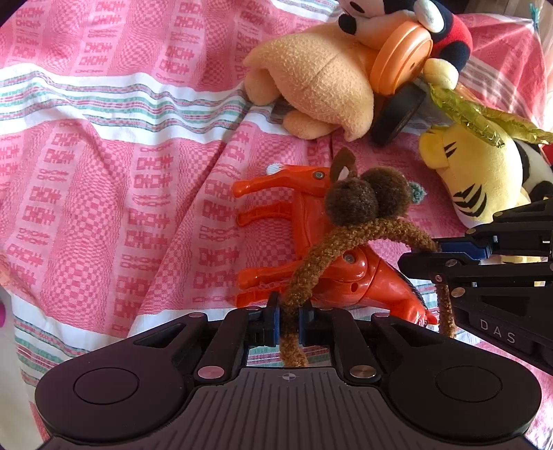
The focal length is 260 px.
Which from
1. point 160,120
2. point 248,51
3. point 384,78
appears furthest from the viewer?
point 248,51

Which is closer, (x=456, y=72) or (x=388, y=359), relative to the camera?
(x=388, y=359)

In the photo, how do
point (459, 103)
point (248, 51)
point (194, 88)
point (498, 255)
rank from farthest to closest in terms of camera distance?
point (248, 51)
point (194, 88)
point (459, 103)
point (498, 255)

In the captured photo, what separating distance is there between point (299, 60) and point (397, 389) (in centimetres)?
21.7

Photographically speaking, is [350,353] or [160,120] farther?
[160,120]

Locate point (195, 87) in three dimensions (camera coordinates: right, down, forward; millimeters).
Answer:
(-99, -159, 233)

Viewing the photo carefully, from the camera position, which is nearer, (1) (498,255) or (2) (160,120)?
(1) (498,255)

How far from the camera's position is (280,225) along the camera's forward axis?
0.688 ft

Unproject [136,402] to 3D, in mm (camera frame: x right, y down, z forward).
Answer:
(-35, 39, 43)

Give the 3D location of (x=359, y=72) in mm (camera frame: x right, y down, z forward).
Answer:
(62, -138, 183)

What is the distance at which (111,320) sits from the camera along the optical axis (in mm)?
149

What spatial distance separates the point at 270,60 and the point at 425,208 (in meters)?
0.199

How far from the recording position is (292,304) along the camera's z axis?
0.122 m

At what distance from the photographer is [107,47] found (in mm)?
172

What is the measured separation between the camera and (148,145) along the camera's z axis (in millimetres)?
202

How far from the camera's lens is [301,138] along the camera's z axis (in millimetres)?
253

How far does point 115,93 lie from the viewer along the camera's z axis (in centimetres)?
18.6

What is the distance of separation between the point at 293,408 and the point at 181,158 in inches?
7.97

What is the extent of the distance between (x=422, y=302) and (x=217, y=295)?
145 mm

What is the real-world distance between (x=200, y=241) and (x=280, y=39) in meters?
0.183

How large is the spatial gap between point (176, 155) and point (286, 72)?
116 mm

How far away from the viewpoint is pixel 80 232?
5.94 inches

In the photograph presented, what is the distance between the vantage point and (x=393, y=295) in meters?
0.151
